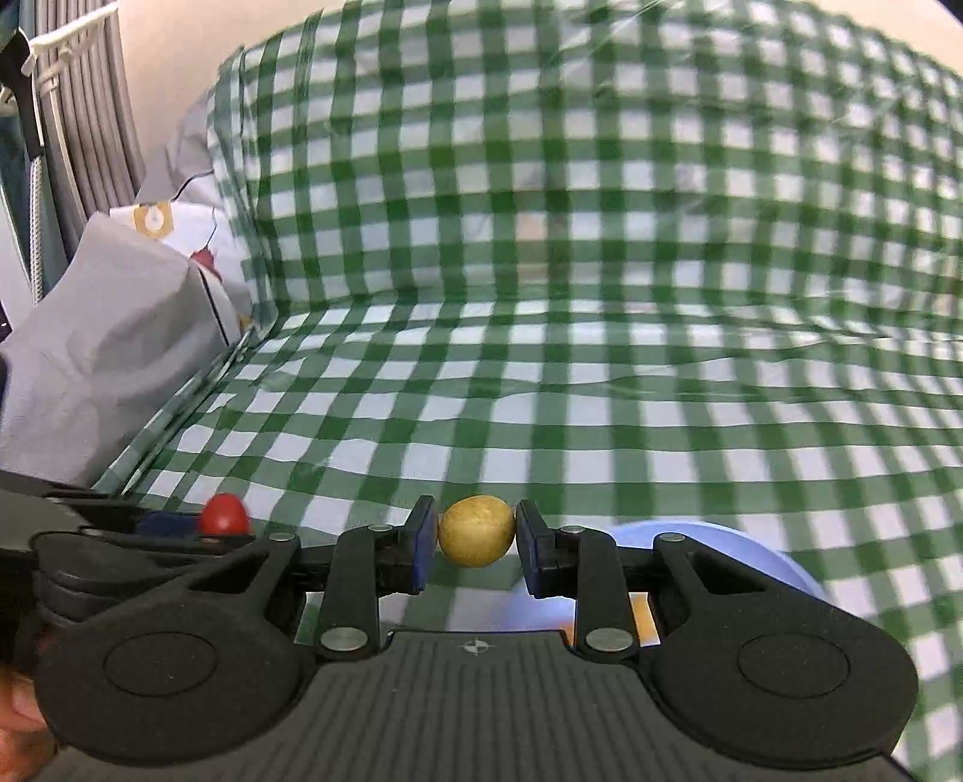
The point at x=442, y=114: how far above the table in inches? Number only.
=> 8.8
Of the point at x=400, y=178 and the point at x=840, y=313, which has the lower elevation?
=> point at x=840, y=313
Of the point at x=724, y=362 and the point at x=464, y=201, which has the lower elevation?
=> point at x=724, y=362
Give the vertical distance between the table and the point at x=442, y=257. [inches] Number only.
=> 2.1
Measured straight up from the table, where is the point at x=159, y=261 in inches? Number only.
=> 6.4
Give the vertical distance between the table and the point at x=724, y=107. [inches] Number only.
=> 9.1
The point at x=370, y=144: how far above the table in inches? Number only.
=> 7.9
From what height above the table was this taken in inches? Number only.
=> 10.1
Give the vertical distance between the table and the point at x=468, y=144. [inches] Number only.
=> 7.2
